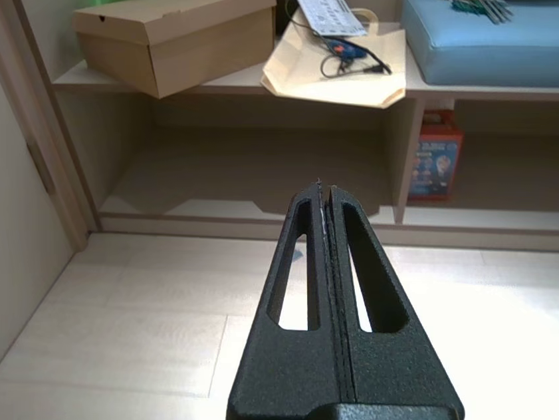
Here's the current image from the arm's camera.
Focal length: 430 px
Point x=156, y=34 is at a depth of 77cm.
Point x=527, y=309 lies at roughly 93cm from the camera.
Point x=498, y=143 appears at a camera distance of 134cm.
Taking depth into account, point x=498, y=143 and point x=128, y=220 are 114cm apart.
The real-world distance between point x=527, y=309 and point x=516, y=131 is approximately 70cm.
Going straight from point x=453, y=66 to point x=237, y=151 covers 70cm.
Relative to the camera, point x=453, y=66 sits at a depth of 84cm.
